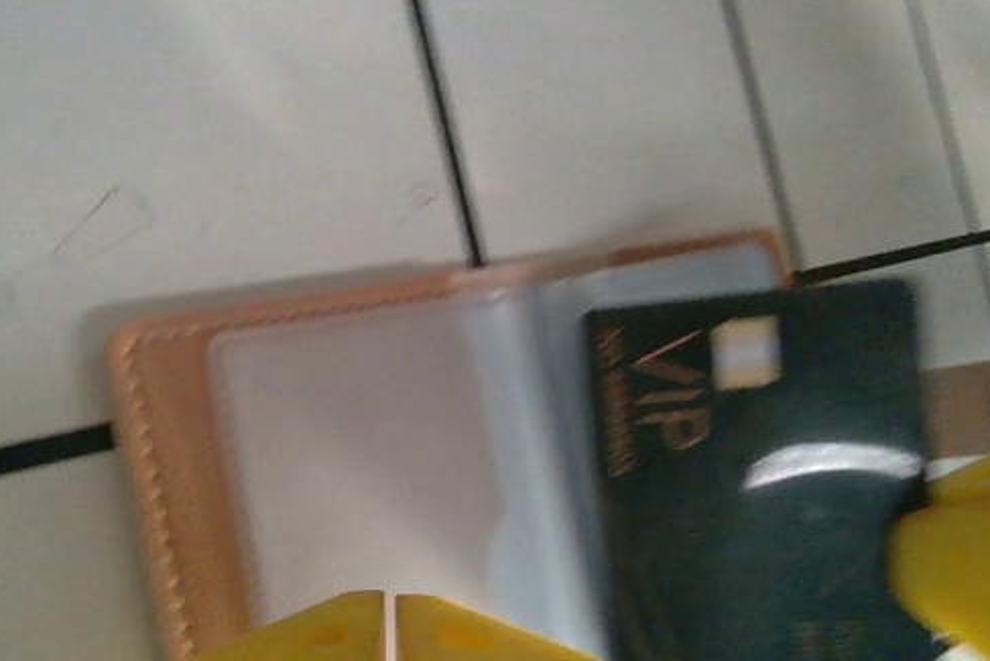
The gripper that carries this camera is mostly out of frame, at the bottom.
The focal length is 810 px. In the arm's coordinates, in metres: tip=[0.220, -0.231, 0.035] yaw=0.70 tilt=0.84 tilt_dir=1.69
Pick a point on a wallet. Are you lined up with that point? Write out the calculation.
Wallet: at (387, 436)
Going straight down, the gripper lands at: (287, 608)
Error right in the image ≈ 0.017 m
Error up in the image ≈ 0.026 m
Image right, in the arm's axes = (cos(yaw), sin(yaw)) = (cos(0.70), sin(0.70)) = (0.765, 0.644)
Image up, in the arm's axes = (-sin(yaw), cos(yaw)) = (-0.644, 0.765)
Move = error right × image right + error up × image up = 0.017 × (0.765, 0.644) + 0.026 × (-0.644, 0.765) = (-0.004, 0.031) m
Goal = tip + move = (0.220, -0.231) + (-0.004, 0.031) = (0.216, -0.200) m
Distance to move = √((-0.004)² + 0.031²) = 0.031 m
Lined up (within 0.02 m)? 0.031 ≥ 0.02, so no
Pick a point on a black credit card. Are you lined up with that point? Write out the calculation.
Black credit card: at (761, 442)
Going straight down, the gripper lands at: (287, 608)
Error right in the image ≈ 0.073 m
Error up in the image ≈ 0.026 m
Image right, in the arm's axes = (cos(yaw), sin(yaw)) = (cos(0.70), sin(0.70)) = (0.765, 0.644)
Image up, in the arm's axes = (-sin(yaw), cos(yaw)) = (-0.644, 0.765)
Move = error right × image right + error up × image up = 0.073 × (0.765, 0.644) + 0.026 × (-0.644, 0.765) = (0.039, 0.067) m
Goal = tip + move = (0.220, -0.231) + (0.039, 0.067) = (0.259, -0.164) m
Distance to move = √(0.039² + 0.067²) = 0.078 m
Lined up (within 0.02 m)? 0.078 ≥ 0.02, so no
